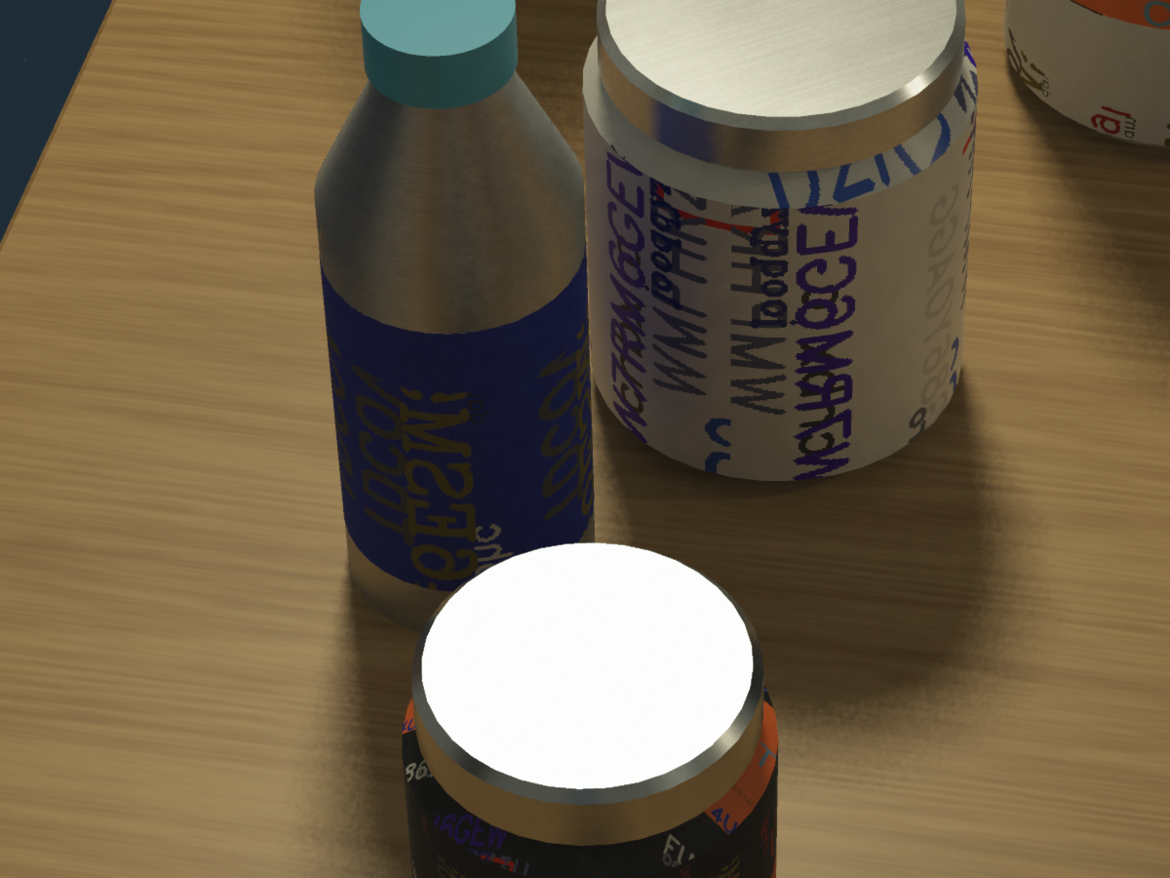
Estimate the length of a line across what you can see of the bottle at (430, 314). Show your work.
Physical span ~ 5.3 cm
Opposite edges: (326, 319), (587, 307)
Apparent span = sqrt((587 - 326)**2 + (319 - 307)**2) = 261 px
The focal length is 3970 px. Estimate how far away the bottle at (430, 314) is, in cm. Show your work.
Distance from the camera = focal length * physical span / apparent span = 3970 * 5.3 / 261 = 80.6 cm
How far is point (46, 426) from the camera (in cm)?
89.9
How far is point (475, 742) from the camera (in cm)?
69.7
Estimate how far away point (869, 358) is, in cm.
85.2
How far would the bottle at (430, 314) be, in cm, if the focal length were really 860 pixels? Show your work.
Distance from the camera = focal length * physical span / apparent span = 860 * 5.3 / 261 = 17.5 cm
